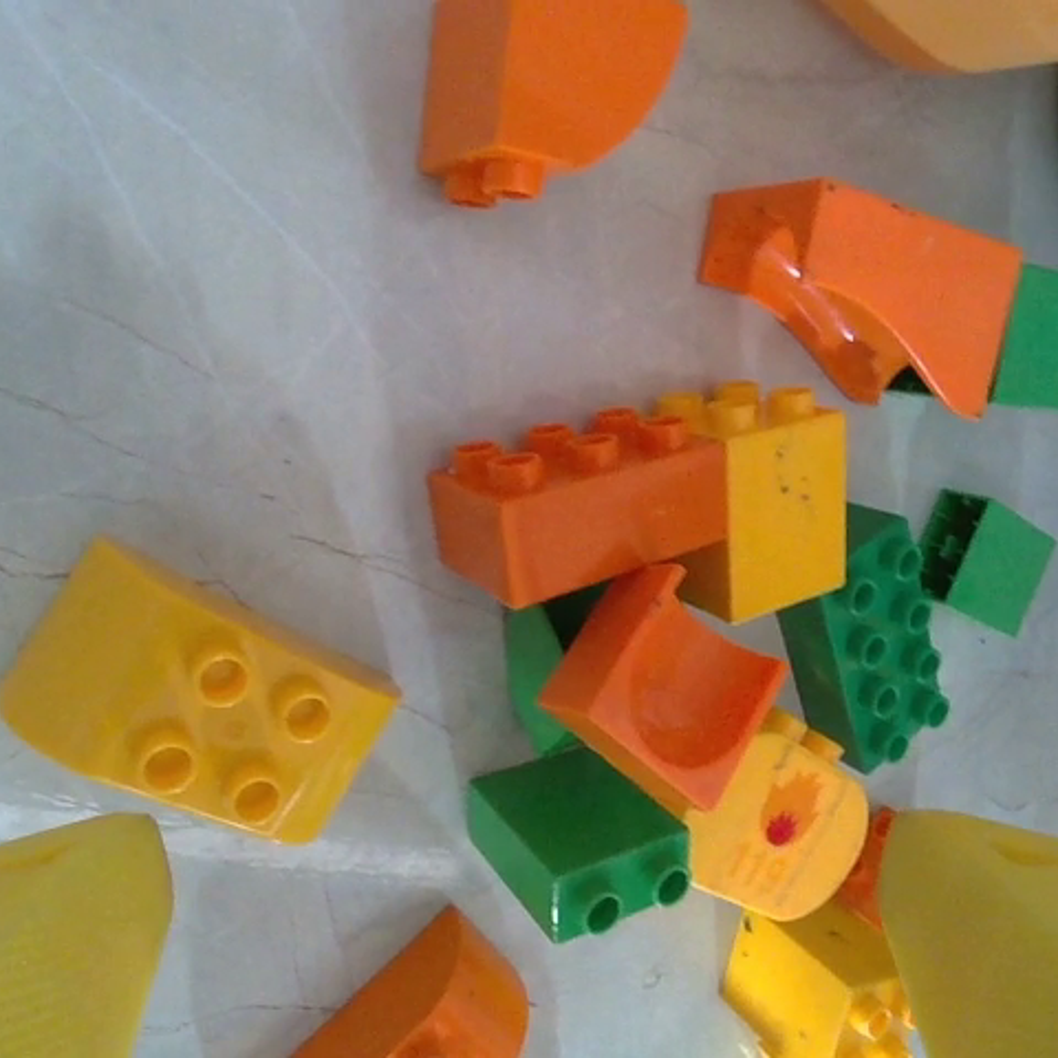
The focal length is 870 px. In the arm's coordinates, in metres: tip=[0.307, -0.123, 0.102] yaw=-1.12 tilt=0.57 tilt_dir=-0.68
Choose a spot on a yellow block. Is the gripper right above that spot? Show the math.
Yellow block: at (159, 688)
Going straight down, the gripper lands at: (328, 666)
Gap right in the image ≈ -0.027 m
Gap up in the image ≈ 0.001 m
Image right, in the arm's axes = (cos(yaw), sin(yaw)) = (cos(-1.12), sin(-1.12)) = (0.436, -0.900)
Image up, in the arm's axes = (-sin(yaw), cos(yaw)) = (0.900, 0.436)
Move = gap right * image right + gap up * image up = -0.027 * (0.436, -0.900) + 0.001 * (0.900, 0.436) = (-0.011, 0.025) m
Goal = tip + move = (0.307, -0.123) + (-0.011, 0.025) = (0.296, -0.098) m
Length of the move = sqrt((-0.011)^2 + 0.025^2) = 0.027 m
Lined up (within 0.02 m)? 0.027 >= 0.02, so no
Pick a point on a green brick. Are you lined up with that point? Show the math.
Green brick: at (986, 556)
Going straight down, the gripper lands at: (328, 666)
Gap right in the image ≈ 0.184 m
Gap up in the image ≈ -0.006 m (measured parallel to the ground, though from here the point appears above the landing spot)
Image right, in the arm's axes = (cos(yaw), sin(yaw)) = (cos(-1.12), sin(-1.12)) = (0.436, -0.900)
Image up, in the arm's axes = (-sin(yaw), cos(yaw)) = (0.900, 0.436)
Move = gap right * image right + gap up * image up = 0.184 * (0.436, -0.900) + (-0.006) * (0.900, 0.436) = (0.075, -0.168) m
Goal = tip + move = (0.307, -0.123) + (0.075, -0.168) = (0.382, -0.291) m
Length of the move = sqrt(0.075^2 + (-0.168)^2) = 0.184 m
Lined up (within 0.02 m)? 0.184 >= 0.02, so no
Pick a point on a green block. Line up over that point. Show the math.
Green block: at (865, 660)
Going straight down, the gripper lands at: (328, 666)
Gap right in the image ≈ 0.133 m
Gap up in the image ≈ -0.024 m
Image right, in the arm's axes = (cos(yaw), sin(yaw)) = (cos(-1.12), sin(-1.12)) = (0.436, -0.900)
Image up, in the arm's axes = (-sin(yaw), cos(yaw)) = (0.900, 0.436)
Move = gap right * image right + gap up * image up = 0.133 * (0.436, -0.900) + (-0.024) * (0.900, 0.436) = (0.036, -0.130) m
Goal = tip + move = (0.307, -0.123) + (0.036, -0.130) = (0.343, -0.253) m
Length of the move = sqrt(0.036^2 + (-0.130)^2) = 0.135 m
Lined up before the move (within 0.02 m)? 0.135 >= 0.02, so no
